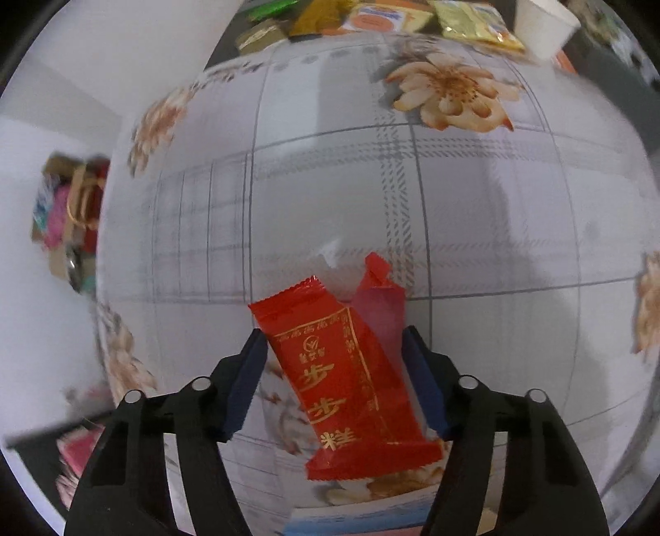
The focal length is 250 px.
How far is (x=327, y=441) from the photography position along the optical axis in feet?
0.318

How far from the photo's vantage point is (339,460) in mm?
92

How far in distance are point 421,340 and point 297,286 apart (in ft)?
0.194

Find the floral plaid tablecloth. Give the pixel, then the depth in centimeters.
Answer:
(474, 214), 10.4 centimeters

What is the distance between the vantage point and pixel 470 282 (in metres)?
0.104

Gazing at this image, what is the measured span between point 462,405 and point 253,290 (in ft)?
0.362

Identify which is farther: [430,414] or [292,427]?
[292,427]

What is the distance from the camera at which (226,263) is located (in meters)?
0.133

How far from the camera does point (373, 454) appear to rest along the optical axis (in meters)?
0.090

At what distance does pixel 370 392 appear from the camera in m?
0.100

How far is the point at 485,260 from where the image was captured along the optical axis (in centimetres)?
10.3

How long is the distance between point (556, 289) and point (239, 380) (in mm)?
148

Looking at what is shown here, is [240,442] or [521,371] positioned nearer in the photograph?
[521,371]

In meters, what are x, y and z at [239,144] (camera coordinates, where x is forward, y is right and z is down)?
(0.135, -0.062, -0.080)

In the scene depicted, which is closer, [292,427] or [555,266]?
[555,266]

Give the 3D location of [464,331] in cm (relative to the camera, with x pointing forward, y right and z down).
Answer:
(10.4, 5.8, 2.7)

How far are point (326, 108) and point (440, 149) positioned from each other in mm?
68

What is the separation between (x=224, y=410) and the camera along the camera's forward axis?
0.064 meters
